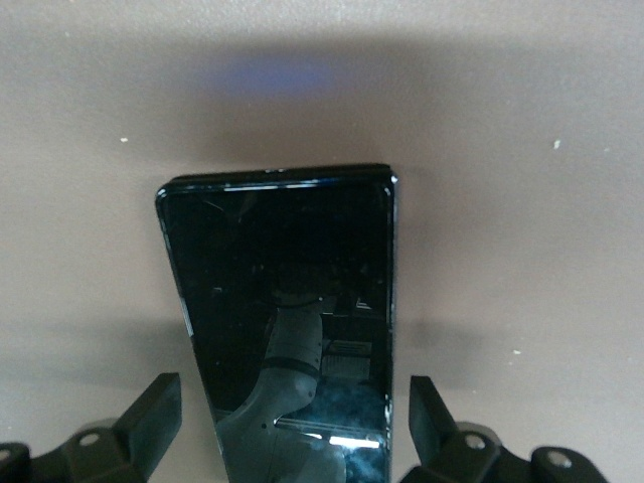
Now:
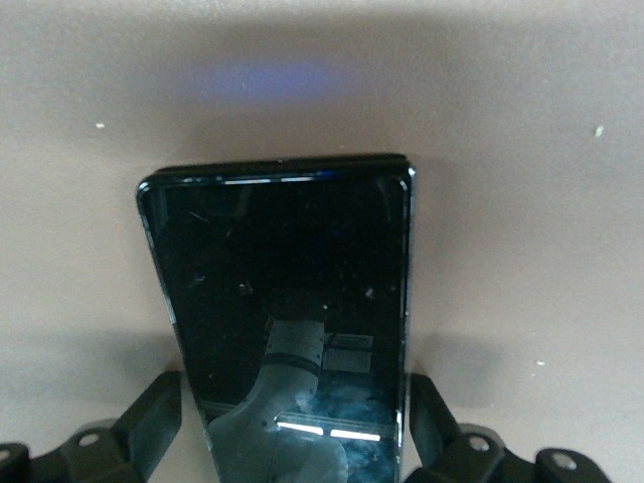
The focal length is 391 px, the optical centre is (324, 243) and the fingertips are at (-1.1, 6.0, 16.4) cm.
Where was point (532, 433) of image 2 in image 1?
[512, 418]
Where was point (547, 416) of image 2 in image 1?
[525, 402]
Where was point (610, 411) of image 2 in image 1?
[581, 396]
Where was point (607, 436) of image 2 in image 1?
[580, 421]
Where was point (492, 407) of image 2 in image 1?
[475, 393]
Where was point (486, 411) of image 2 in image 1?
[470, 397]
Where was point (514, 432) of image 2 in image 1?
[496, 417]
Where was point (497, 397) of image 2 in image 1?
[479, 385]
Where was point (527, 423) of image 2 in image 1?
[507, 409]
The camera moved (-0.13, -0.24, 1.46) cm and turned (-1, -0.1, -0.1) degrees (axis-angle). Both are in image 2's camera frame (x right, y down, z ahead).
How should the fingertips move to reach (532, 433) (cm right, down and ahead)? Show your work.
Match in image 1: (512, 418)
Lens distortion: small
Corrected for the turn = (512, 418) rotated by (1, 0.1, 0.1) degrees = (511, 410)
Disparity in y = 410 - 433 = -23 px
Pixels from centre = 410 - 243 = 167 px
Depth = (focal length × move down - pixels from centre × move ahead) / disparity = (391 × (-0.24) - 167 × 1.46) / (-23) = (-93.84 - 243.82) / (-23) = -337.66 / (-23) = 14.7 cm
Right of the camera ≈ 7.9 cm
Down from the camera ≈ 7.3 cm
From the fingertips = (right, down, depth) - fingertips = (7.9, 7.3, 14.7) - (-1.1, 6.0, 16.4) = (9.0, 1.3, -1.7) cm
Would closing now pinch that exact spot? no
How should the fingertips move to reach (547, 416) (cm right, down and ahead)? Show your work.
Match in image 1: (525, 402)
Lens distortion: small
Corrected for the turn = (525, 402) rotated by (1, 0.1, 0.1) degrees = (524, 395)
Disparity in x = 524 - 547 = -23 px
Pixels from centre = 524 - 324 = 200 px
Depth = (focal length × move right - pixels from centre × move ahead) / disparity = (391 × (-0.13) - 200 × 1.46) / (-23) = (-50.83 - 292) / (-23) = -342.83 / (-23) = 14.9 cm
Right of the camera = (x - centre x) × depth / focal length = (547 - 324) × 14.9 / 391 = 8.5 cm
Down from the camera = (y - centre y) × depth / focal length = (416 - 243) × 14.9 / 391 = 6.6 cm
From the fingertips = (right, down, depth) - fingertips = (8.5, 6.6, 14.9) - (-1.1, 6.0, 16.4) = (9.6, 0.6, -1.5) cm
Would closing now pinch that exact spot? no
